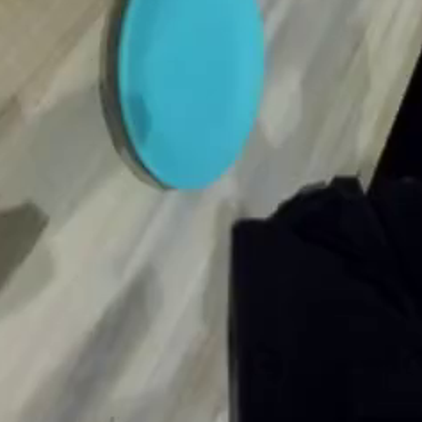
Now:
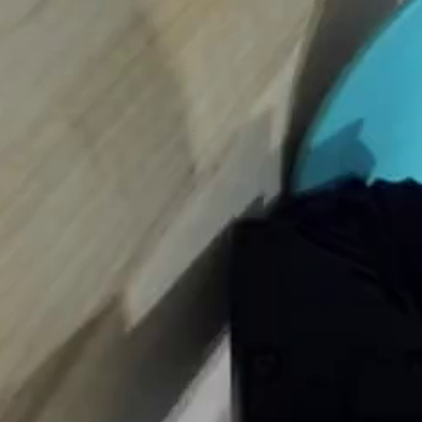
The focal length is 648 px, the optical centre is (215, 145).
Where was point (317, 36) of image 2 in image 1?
[110, 18]
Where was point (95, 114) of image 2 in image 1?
out of view
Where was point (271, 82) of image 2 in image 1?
[75, 48]
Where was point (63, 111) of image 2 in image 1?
out of view
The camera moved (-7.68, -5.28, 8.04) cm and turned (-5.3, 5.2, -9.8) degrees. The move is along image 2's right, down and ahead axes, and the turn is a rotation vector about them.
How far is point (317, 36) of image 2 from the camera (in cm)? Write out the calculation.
Match in image 1: (110, 18)
Lens distortion: small
Corrected for the turn = (110, 18) rotated by (5.3, -5.2, 9.8) degrees = (75, -70)
Disparity in x = 75 - 317 = -242 px
Pixels from centre = 75 - 215 = -140 px
Depth = (focal length × move right - pixels from centre × move ahead) / disparity = (648 × (-7.68) - (-140) × 8.04) / (-242) = (-4976.64 - (-1125.6)) / (-242) = -3851.04 / (-242) = 15.9 cm
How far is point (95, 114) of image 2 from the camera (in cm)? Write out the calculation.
Match in image 1: out of view, so can't triangulate
Depth by eye ≈ 9.4 cm
